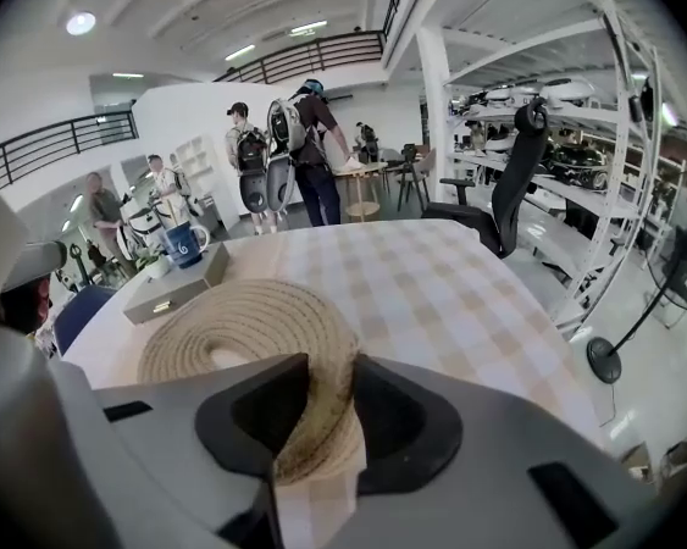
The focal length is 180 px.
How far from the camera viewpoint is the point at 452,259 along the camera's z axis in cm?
30.5

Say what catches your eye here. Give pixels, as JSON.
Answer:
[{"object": "woven mat", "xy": [247, 319]}]

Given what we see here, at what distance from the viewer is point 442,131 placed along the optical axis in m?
1.71

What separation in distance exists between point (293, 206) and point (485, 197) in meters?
3.18

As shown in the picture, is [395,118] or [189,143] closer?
[189,143]

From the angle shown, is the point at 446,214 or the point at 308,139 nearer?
the point at 446,214

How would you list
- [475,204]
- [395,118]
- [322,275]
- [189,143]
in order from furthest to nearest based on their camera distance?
[395,118] > [189,143] > [475,204] > [322,275]

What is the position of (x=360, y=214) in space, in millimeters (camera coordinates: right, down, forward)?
(175, -603, 1791)

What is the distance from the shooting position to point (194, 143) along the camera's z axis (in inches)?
93.13

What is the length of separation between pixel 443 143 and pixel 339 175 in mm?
1472

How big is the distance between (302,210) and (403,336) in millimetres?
3402

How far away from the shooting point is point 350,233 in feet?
1.43

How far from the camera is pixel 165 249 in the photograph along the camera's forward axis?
1.037 ft

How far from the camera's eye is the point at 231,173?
2.92 metres

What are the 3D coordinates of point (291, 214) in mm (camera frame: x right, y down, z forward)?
(-955, -1104, 3188)

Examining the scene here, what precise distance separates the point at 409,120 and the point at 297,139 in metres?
4.96

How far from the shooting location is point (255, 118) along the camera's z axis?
2363 mm

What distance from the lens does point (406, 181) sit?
2.14 m
